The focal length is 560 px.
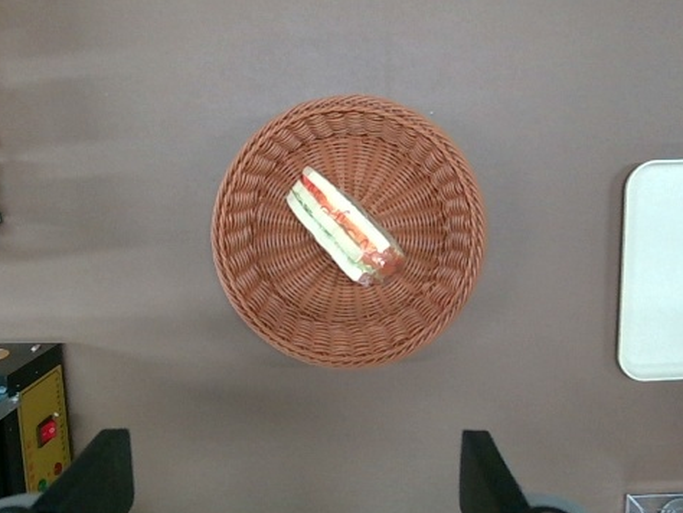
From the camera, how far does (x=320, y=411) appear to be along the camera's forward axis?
656 millimetres

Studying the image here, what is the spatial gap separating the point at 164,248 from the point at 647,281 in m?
0.552

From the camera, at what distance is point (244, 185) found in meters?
0.572

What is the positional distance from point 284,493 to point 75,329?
1.026 ft

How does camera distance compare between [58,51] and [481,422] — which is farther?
[481,422]

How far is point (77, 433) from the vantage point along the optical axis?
0.665 m

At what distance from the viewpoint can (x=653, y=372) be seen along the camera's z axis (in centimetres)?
65.5

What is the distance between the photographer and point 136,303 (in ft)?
2.090

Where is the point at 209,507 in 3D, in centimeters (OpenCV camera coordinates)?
(-15.9, 30.4, 67.1)

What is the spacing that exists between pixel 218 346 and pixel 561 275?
40.3cm

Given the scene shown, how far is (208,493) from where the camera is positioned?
2.193ft

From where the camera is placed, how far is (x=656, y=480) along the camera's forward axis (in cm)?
68.1

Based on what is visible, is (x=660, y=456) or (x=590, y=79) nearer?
(x=590, y=79)

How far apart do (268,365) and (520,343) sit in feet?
0.968

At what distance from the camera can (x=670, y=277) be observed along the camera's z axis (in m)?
0.639

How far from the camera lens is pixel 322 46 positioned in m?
0.598

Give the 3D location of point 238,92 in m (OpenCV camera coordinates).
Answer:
(-0.111, -0.176, 0.603)

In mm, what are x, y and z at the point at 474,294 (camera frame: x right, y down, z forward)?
(152, 44, 639)

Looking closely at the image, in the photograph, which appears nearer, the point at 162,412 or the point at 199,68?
the point at 199,68

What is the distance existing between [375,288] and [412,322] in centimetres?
5.6

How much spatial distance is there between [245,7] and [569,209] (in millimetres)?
417
